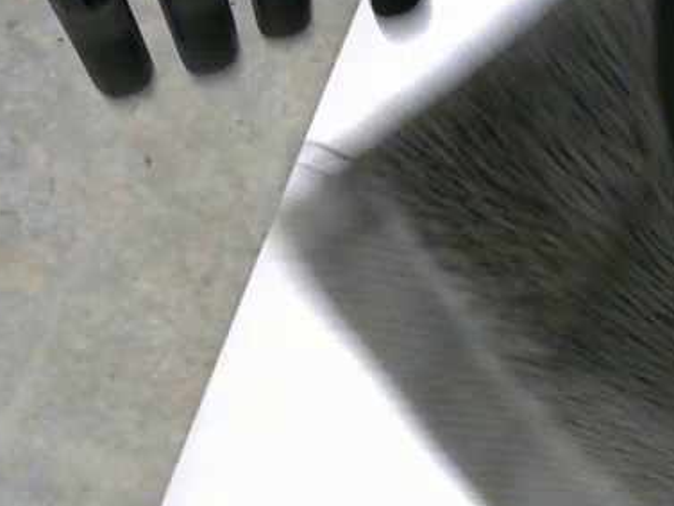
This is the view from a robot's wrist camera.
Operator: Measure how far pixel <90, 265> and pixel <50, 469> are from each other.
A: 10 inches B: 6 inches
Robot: B
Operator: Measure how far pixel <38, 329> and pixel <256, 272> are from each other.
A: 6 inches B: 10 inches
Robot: A
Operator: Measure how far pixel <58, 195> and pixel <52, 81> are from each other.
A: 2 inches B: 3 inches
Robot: B
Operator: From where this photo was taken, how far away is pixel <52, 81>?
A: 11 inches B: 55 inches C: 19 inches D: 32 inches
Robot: C
